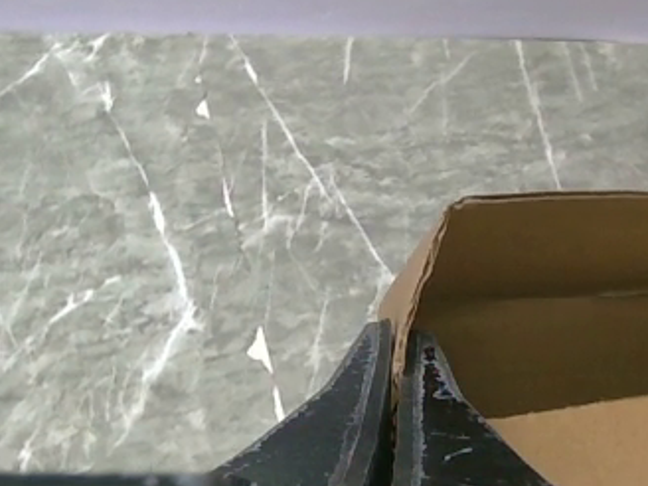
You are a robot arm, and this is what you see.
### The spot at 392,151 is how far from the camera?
20.5 inches.

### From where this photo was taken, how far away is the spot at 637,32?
27.4 inches.

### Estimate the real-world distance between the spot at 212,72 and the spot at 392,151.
5.5 inches.

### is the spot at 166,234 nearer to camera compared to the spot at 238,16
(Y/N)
Y.

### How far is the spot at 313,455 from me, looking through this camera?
3.4 inches.

